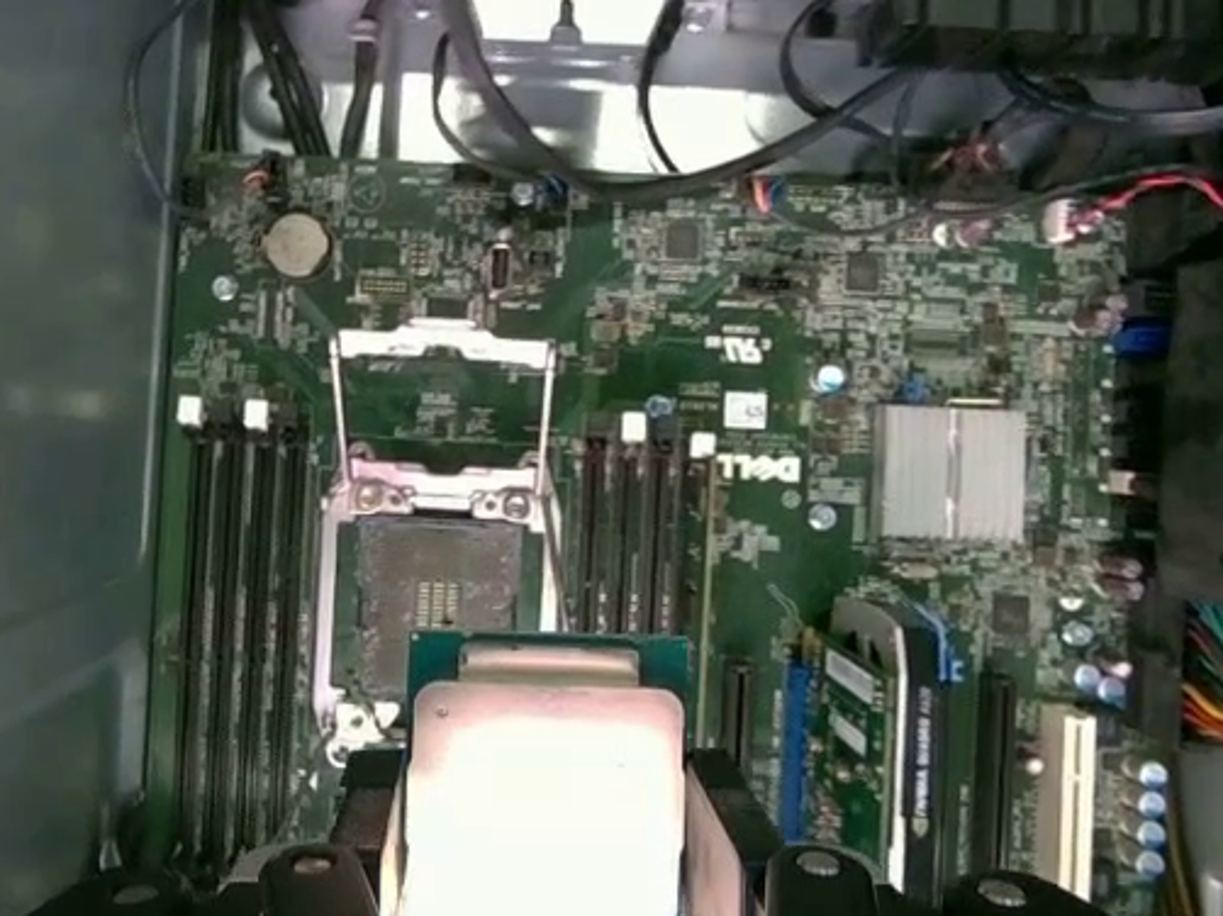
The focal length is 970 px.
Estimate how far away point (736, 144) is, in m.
0.324
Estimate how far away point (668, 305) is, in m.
0.310
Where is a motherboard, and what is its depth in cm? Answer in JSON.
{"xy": [473, 403], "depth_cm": 30.9}
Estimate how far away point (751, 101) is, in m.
0.324
